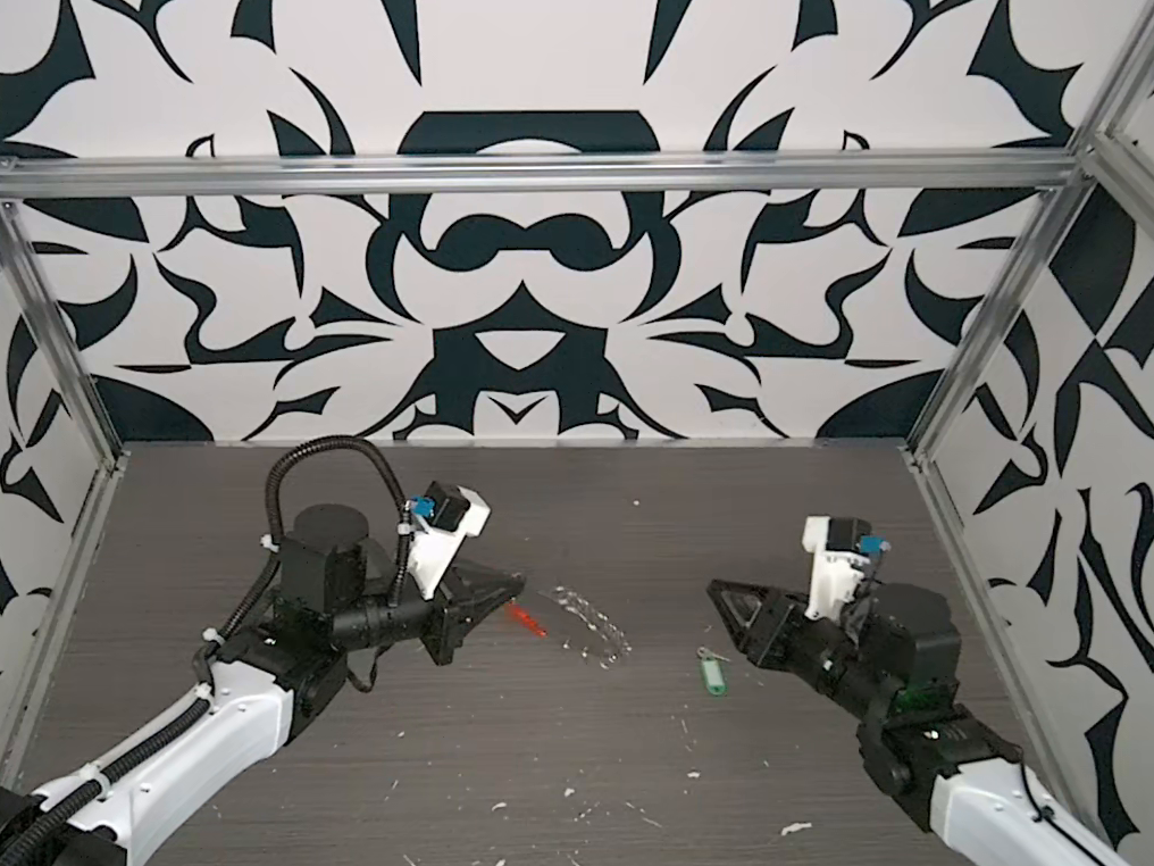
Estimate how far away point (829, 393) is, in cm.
123.3
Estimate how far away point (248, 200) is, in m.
1.000
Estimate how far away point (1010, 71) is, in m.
0.891
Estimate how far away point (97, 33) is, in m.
0.858
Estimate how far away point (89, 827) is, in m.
0.450
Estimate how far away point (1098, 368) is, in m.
0.947
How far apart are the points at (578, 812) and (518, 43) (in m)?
0.789
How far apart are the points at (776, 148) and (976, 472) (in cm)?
51.6
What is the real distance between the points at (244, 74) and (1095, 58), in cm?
87.9
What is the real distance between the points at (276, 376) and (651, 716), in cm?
67.9
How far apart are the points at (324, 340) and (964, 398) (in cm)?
88.3
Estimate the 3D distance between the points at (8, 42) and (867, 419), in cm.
116.1
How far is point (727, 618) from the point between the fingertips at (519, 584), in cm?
19.3
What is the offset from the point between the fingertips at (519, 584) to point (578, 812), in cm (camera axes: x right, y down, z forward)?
6.7, 24.4, 11.0
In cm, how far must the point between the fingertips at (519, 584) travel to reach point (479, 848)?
28.9
